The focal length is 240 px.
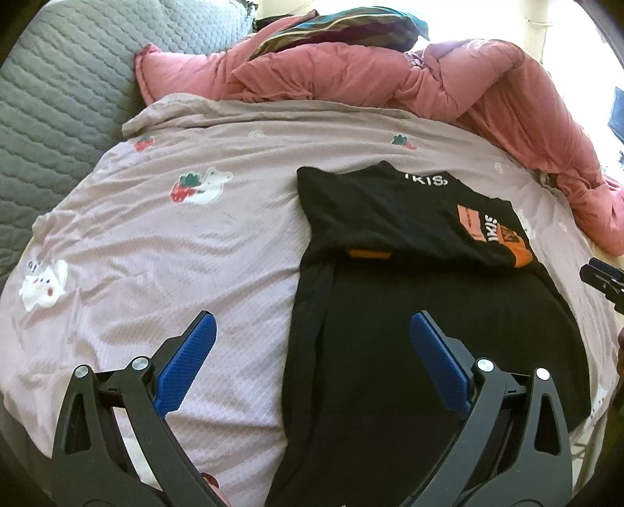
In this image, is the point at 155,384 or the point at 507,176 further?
the point at 507,176

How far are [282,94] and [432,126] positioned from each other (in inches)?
15.02

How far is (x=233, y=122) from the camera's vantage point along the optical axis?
484 millimetres

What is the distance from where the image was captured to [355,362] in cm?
16.7

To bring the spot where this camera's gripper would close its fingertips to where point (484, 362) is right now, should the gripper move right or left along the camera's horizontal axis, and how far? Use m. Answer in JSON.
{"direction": "right", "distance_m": 0.061}

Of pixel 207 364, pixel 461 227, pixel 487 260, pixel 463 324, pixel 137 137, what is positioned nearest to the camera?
pixel 207 364

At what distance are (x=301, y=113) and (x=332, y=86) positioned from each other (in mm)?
107

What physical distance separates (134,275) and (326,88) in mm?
547

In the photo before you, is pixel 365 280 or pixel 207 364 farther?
pixel 365 280

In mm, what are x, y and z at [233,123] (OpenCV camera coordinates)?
(-175, -280, 464)

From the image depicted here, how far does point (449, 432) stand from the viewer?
12.5 cm

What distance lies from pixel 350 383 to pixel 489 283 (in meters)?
0.21

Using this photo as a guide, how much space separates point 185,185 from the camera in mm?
324

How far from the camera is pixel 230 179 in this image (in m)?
0.34

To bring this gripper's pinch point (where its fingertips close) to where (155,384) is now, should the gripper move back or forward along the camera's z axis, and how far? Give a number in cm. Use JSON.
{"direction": "back", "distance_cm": 7.2}

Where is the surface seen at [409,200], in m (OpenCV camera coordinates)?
(0.138, -0.068, 0.315)

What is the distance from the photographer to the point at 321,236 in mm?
251

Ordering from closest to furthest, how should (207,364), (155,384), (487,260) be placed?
(155,384)
(207,364)
(487,260)

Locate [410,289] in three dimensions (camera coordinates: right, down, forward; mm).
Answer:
(97, 40, 220)

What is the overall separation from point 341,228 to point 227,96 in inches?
19.65

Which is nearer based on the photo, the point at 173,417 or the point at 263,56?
the point at 173,417

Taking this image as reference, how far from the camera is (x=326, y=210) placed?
0.28 metres

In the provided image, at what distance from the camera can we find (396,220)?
264 millimetres

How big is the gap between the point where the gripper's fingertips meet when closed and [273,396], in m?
0.08

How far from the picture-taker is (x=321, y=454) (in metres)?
0.12

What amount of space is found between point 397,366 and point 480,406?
13.4 cm

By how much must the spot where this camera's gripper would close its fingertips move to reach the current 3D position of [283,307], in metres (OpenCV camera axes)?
(-0.024, 0.016, 0.074)
